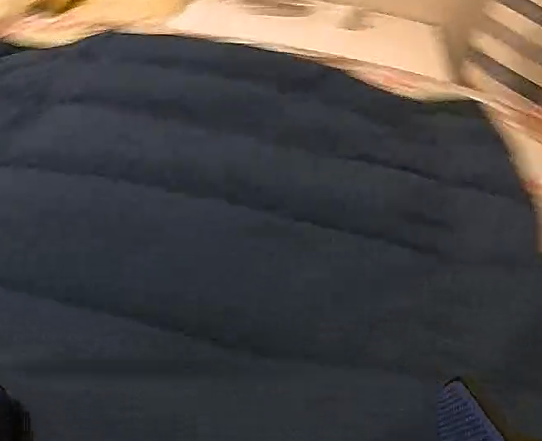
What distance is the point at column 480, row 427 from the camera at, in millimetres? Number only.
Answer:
92
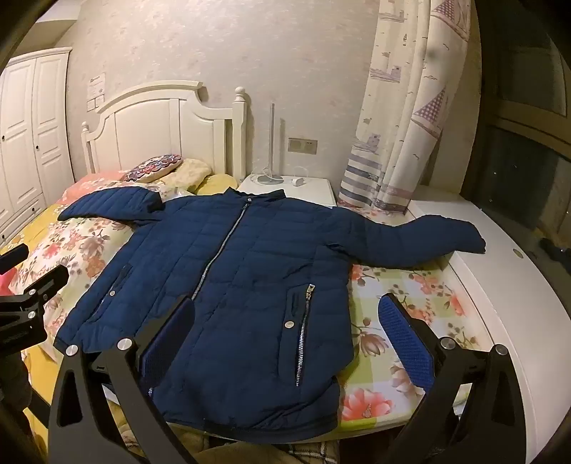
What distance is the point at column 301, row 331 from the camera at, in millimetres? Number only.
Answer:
316
